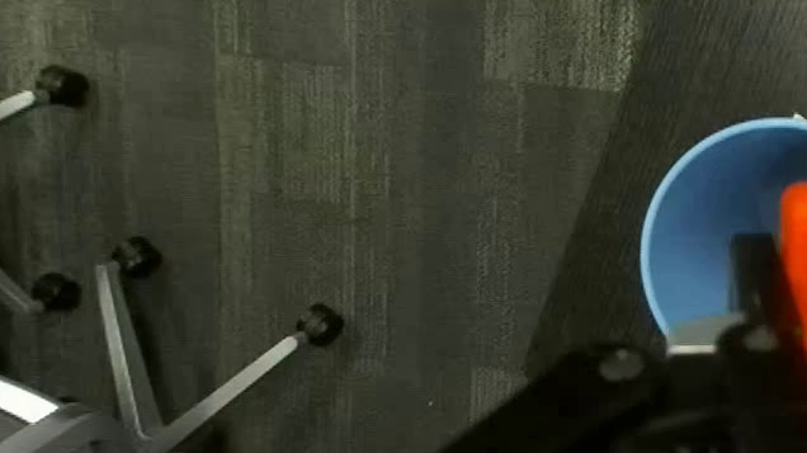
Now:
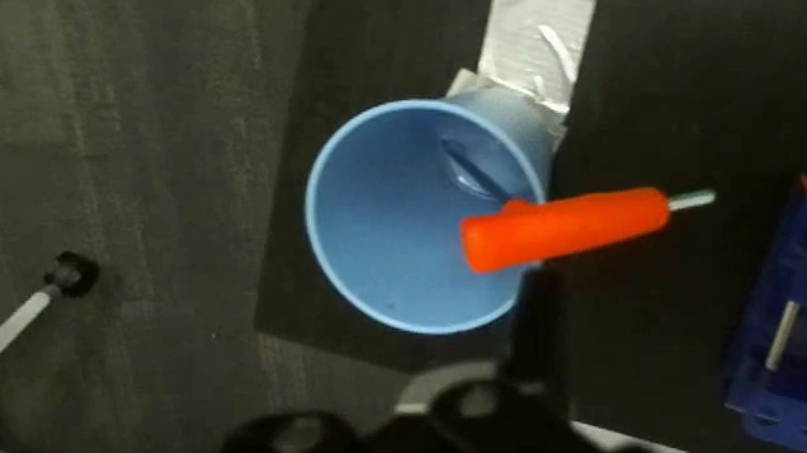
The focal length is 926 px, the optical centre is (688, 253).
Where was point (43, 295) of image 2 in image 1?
[293, 339]
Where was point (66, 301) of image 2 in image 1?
[310, 349]
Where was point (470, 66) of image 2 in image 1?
[806, 112]
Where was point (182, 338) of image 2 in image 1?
[401, 400]
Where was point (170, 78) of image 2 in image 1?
[439, 154]
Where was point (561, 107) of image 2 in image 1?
out of view
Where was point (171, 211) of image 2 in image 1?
[416, 277]
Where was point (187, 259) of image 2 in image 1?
[420, 325]
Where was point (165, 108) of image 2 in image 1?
[429, 181]
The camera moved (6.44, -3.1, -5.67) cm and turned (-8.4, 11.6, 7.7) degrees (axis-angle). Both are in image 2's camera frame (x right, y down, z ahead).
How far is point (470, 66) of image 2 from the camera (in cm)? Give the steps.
Match in image 1: (806, 112)
Lens distortion: small
Without the rotation = (806, 112) rotated by (8.4, -11.6, -7.7) degrees = (589, -33)
Shift in x = 589 - 470 = 119 px
Pixels from centre = 589 - 688 = -99 px
Depth = (focal length · move right - pixels from centre · move ahead) / shift = (926 · 6.44 - (-99) · (-5.67)) / 119 = (5963.44 - 561.33) / 119 = 5402.11 / 119 = 45.4 cm
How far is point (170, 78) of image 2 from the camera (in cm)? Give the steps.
Match in image 1: (439, 154)
Lens distortion: small
Without the rotation = (439, 154) rotated by (8.4, -11.6, -7.7) degrees = (191, 51)
Shift in y = 51 - 78 = -27 px
Pixels from centre = 51 - 253 = -202 px
Depth = (focal length · move down - pixels from centre · move ahead) / shift = (926 · (-3.1) - (-202) · (-5.67)) / (-27) = (-2870.6 - 1145.34) / (-27) = -4015.94 / (-27) = 148.7 cm
